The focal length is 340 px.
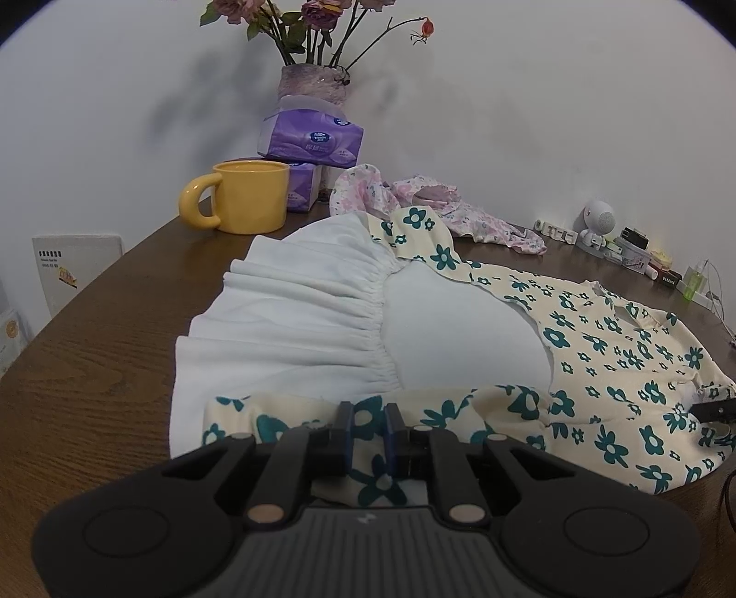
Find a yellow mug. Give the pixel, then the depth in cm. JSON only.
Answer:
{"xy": [244, 198], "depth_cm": 35.0}

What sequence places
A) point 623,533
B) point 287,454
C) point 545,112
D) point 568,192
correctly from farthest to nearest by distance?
point 568,192, point 545,112, point 287,454, point 623,533

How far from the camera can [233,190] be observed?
34.2cm

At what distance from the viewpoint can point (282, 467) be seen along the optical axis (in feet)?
0.250

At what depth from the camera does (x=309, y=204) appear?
465mm

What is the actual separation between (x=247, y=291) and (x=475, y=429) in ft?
0.661

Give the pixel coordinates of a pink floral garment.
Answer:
(442,207)

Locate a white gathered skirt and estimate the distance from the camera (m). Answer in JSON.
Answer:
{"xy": [295, 313], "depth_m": 0.244}

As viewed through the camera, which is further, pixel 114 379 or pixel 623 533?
pixel 114 379

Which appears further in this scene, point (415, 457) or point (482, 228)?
point (482, 228)

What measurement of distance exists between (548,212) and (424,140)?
13.58 inches

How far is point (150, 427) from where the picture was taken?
0.147 metres

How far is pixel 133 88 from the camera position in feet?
1.612

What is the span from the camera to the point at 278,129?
1.282 feet

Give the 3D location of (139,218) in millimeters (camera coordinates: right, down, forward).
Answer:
(-567, -285, 676)

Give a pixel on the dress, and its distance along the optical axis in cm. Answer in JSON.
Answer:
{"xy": [612, 368], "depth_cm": 26.0}

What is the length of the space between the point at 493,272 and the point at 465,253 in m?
0.069

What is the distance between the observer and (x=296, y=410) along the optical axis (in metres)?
0.147

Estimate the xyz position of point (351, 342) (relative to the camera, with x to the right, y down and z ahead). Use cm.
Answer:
(-1.1, 0.6, 22.5)

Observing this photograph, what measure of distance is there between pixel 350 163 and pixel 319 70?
0.194 meters

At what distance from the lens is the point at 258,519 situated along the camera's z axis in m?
0.056

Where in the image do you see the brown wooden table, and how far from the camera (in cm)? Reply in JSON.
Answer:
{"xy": [92, 359], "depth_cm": 17.2}
